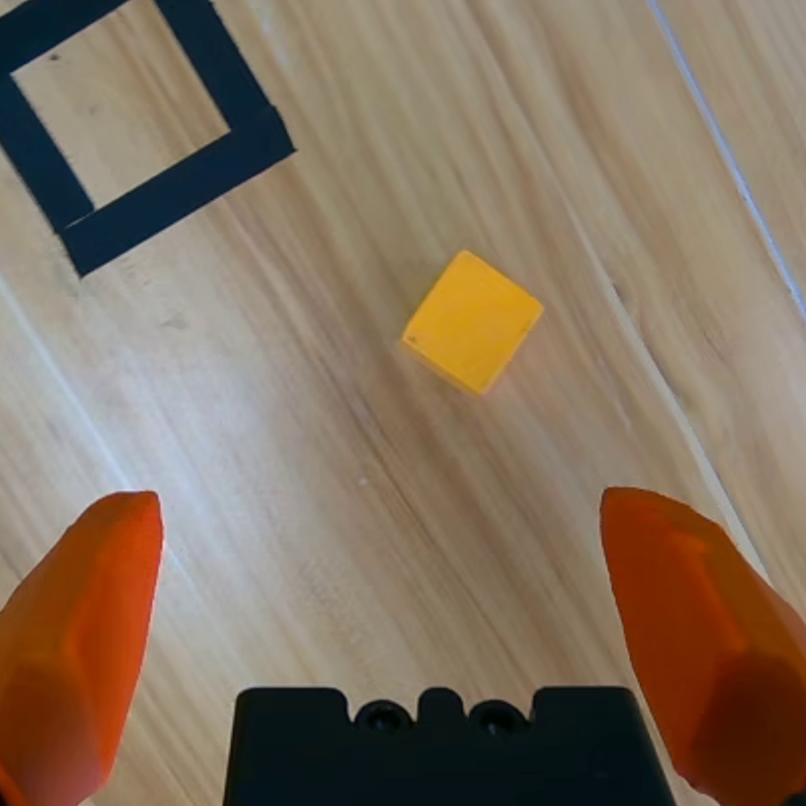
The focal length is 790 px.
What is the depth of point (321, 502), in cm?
33.6
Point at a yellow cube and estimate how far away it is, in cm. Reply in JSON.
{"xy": [468, 327], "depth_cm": 28.9}
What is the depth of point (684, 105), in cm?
32.1
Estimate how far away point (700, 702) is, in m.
0.11
